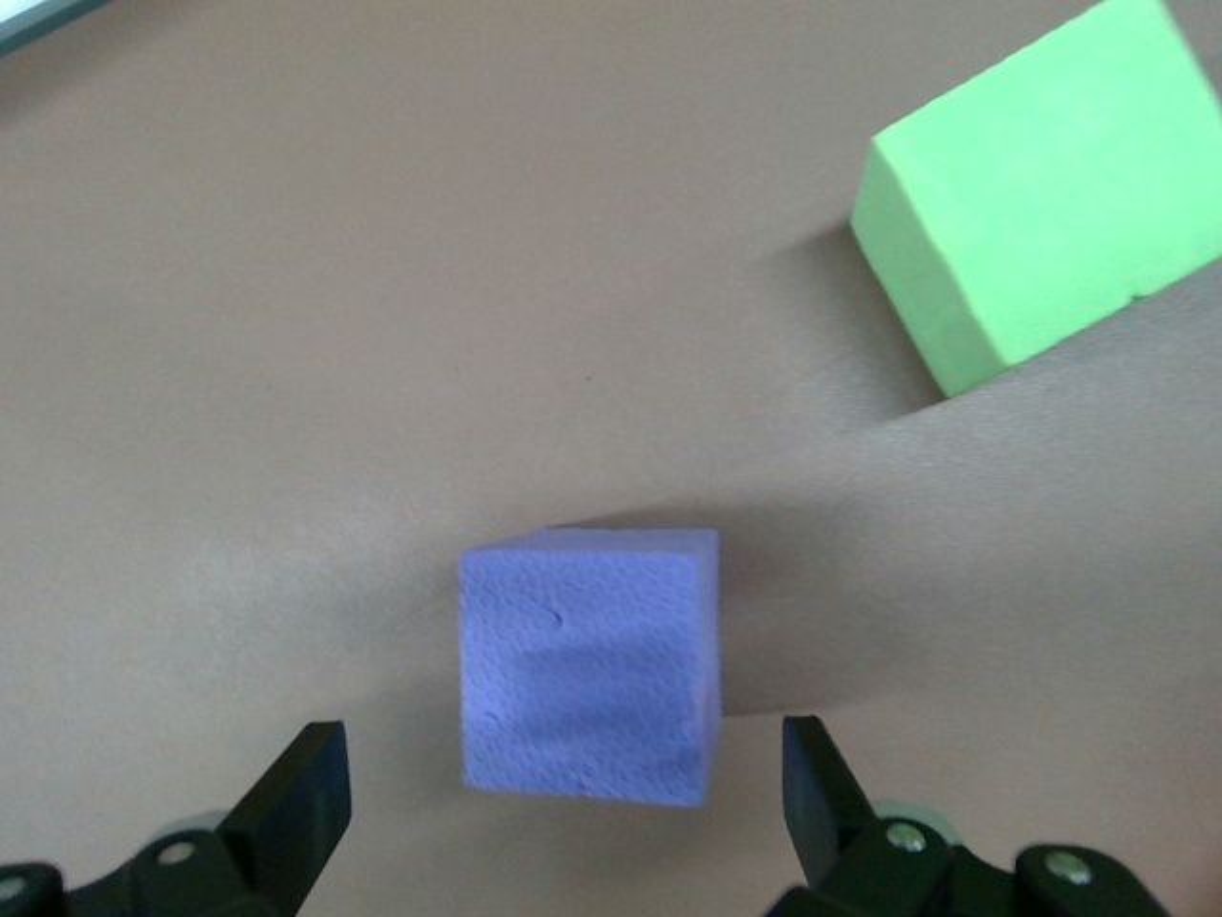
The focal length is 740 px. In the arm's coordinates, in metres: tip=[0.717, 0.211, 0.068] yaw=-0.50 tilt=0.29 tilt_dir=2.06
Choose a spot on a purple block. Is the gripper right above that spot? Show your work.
Purple block: at (589, 663)
Going straight down, the gripper lands at: (566, 730)
Gap right in the image ≈ 0.005 m
Gap up in the image ≈ 0.015 m
Image right, in the arm's axes = (cos(yaw), sin(yaw)) = (cos(-0.50), sin(-0.50)) = (0.878, -0.479)
Image up, in the arm's axes = (-sin(yaw), cos(yaw)) = (0.479, 0.878)
Move = gap right × image right + gap up × image up = 0.005 × (0.878, -0.479) + 0.015 × (0.479, 0.878) = (0.012, 0.011) m
Goal = tip + move = (0.717, 0.211) + (0.012, 0.011) = (0.729, 0.222) m
Length of the move = √(0.012² + 0.011²) = 0.016 m
Lined up (within 0.02 m)? 0.016 < 0.02, so yes
